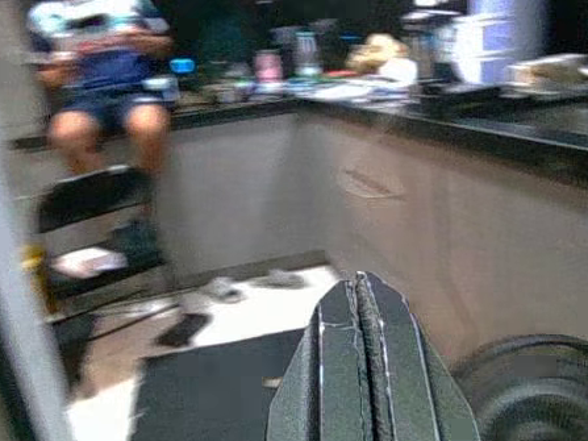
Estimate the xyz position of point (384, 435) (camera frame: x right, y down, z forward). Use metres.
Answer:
(0.011, 0.027, 0.067)

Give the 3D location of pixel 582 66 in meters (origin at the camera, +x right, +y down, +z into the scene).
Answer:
(0.682, -0.364, 1.280)

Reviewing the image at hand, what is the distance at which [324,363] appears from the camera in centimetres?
7.7

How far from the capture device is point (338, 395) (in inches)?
2.80

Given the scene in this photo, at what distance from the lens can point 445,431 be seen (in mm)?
72

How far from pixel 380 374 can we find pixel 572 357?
0.756 metres

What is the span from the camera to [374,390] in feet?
0.240

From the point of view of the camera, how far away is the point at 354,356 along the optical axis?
7.7cm

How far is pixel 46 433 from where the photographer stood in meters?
1.081

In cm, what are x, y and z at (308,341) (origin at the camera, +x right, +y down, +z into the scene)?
(0.2, 1.9, 8.6)

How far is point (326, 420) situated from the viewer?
2.65 inches

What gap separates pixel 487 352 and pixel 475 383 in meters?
0.045

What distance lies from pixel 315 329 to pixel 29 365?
1149mm

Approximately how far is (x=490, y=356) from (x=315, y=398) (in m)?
0.716

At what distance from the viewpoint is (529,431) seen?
27.84 inches

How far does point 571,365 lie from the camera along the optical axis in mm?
718
